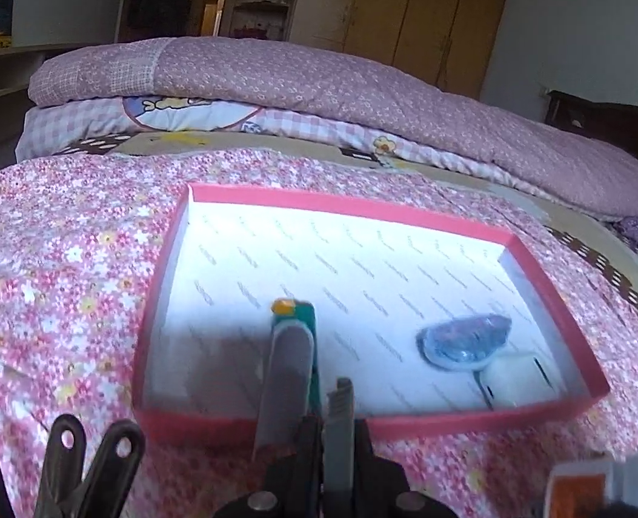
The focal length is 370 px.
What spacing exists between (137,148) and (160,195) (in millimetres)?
265

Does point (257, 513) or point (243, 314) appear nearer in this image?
point (257, 513)

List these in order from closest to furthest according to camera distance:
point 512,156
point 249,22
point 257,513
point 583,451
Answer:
point 257,513 → point 583,451 → point 512,156 → point 249,22

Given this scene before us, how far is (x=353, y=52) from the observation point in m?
2.521

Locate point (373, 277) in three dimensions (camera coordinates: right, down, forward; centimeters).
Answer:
(3.8, 1.2, 25.8)

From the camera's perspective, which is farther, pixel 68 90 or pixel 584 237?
pixel 584 237

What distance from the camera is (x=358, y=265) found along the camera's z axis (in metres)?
0.266

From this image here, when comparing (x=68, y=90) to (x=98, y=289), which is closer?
(x=98, y=289)

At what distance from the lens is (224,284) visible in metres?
0.221

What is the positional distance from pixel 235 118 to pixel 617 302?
2.334 feet

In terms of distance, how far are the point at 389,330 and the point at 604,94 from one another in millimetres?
2318

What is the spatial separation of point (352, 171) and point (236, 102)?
321 mm

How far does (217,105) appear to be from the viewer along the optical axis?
668 mm

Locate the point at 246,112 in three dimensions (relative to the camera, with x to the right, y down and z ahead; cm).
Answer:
(-14.0, -29.2, 68.5)

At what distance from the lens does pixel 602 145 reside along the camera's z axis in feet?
3.517

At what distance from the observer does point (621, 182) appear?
93.4 cm

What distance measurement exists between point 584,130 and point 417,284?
212.5 cm

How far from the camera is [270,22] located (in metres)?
2.568

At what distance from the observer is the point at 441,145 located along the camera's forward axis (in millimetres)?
774

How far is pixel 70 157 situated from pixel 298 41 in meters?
2.552

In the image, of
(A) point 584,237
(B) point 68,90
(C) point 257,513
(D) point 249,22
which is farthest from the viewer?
(D) point 249,22

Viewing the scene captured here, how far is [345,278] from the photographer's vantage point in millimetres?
250

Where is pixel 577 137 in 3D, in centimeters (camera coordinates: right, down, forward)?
(90.9, -49.4, 106.0)
